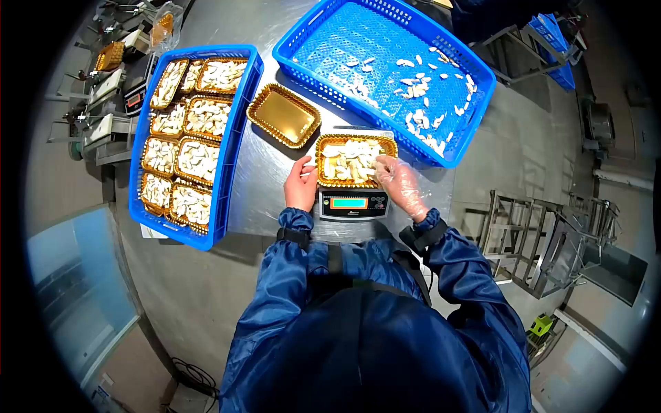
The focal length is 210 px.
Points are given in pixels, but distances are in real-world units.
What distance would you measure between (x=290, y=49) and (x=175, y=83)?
39.1 centimetres

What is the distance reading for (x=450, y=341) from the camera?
0.182m

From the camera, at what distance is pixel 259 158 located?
0.567m

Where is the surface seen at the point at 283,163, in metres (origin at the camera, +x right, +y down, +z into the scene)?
(-0.177, -0.122, 0.577)

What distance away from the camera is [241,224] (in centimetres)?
59.5

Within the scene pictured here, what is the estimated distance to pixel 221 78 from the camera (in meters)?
0.460

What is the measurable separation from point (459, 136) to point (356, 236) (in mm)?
447

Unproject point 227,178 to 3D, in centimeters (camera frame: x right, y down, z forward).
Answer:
(-33.8, -8.0, 53.0)

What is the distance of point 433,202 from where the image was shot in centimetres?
63.4

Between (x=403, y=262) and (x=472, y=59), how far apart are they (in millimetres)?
663

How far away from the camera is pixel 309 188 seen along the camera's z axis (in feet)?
1.388

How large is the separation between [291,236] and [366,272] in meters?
0.166

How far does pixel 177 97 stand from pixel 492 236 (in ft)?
6.847

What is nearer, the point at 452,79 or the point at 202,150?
the point at 202,150

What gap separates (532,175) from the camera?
1393 mm

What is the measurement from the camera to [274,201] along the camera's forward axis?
0.595 meters

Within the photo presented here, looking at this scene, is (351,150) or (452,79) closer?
(351,150)

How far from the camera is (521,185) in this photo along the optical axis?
56.33 inches

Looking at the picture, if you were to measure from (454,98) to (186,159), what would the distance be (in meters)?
0.864

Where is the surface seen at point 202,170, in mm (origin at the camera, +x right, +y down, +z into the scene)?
(-413, -104, 499)
